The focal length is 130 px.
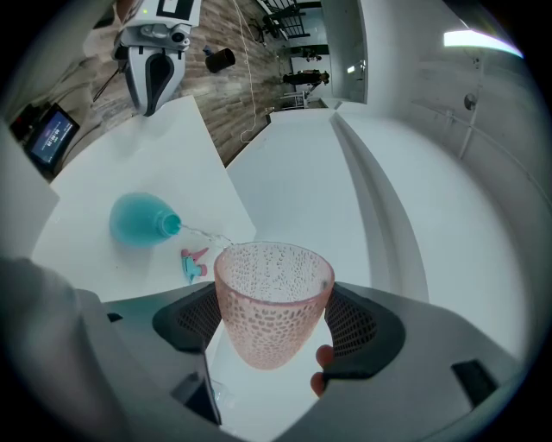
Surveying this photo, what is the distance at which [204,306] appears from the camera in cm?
5.8

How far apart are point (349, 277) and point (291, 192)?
0.655 metres

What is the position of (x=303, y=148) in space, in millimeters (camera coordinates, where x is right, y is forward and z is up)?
(343, 1375, 830)

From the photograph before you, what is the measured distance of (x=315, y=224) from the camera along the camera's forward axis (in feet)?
2.359

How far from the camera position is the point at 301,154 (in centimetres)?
129.9

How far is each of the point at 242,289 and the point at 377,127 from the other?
2.294 metres

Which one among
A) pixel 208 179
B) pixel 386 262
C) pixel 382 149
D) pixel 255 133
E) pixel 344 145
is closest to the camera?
pixel 208 179

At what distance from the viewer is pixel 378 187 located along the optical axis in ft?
2.400

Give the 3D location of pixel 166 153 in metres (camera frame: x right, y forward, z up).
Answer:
(-0.225, 0.213, 0.144)

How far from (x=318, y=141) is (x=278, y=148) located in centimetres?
54.7

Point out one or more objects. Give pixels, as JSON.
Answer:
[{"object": "dotted cup", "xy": [274, 301]}]

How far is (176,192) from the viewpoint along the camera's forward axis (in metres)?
0.248

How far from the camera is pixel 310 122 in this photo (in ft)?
7.319

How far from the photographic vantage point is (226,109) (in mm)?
1316

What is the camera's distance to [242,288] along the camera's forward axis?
0.312 feet

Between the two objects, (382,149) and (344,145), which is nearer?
(382,149)

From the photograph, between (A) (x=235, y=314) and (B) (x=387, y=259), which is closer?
(A) (x=235, y=314)

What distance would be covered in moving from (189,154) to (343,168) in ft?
3.740
